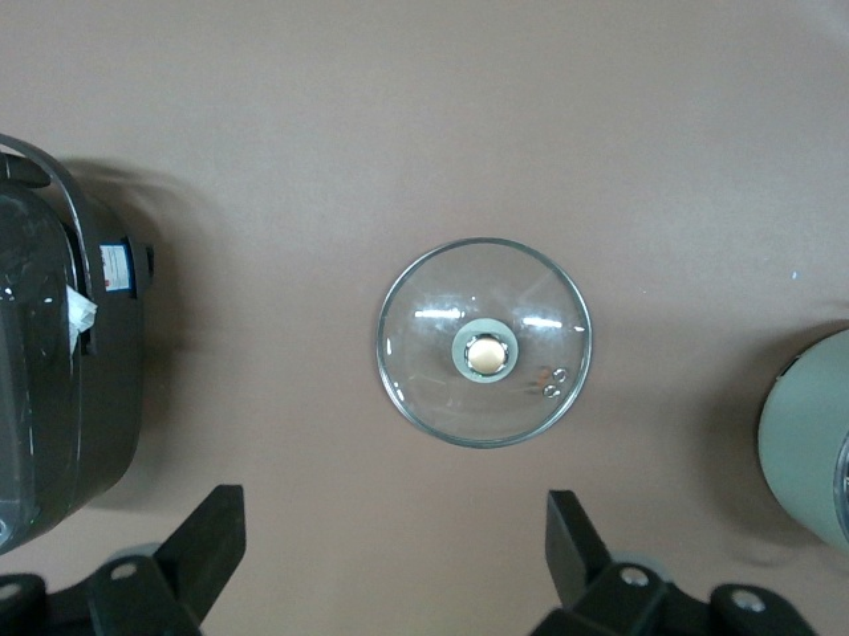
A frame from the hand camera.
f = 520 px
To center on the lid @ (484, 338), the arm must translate right.
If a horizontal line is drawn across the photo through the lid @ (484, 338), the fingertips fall below it.
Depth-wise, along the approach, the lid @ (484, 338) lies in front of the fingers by 364 millimetres.
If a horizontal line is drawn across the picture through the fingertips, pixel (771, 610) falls below it.
